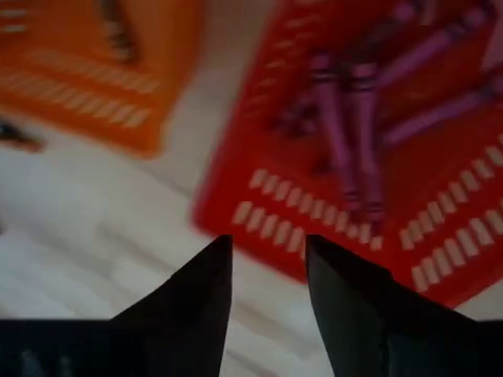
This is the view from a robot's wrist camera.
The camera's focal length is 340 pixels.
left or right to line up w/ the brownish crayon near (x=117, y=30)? Left, as far as I can tell.
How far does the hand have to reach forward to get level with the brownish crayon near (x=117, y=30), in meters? Approx. 0.08 meters.
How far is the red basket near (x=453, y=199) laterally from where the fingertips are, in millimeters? About 86 millimeters to the right, I think.
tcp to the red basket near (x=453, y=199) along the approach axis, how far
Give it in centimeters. I'd say 5 centimeters.
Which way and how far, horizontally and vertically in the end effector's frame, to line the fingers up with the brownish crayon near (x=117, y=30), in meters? You'd move 0.07 meters to the left and 0.07 meters up.
